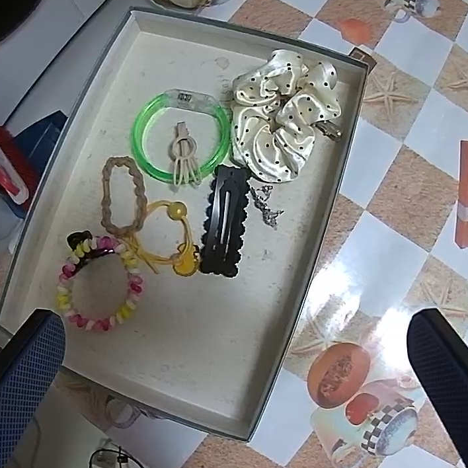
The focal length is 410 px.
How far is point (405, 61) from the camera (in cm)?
33.3
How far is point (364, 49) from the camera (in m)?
0.338
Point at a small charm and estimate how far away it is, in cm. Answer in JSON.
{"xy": [258, 195], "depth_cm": 30.4}
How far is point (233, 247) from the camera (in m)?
0.294
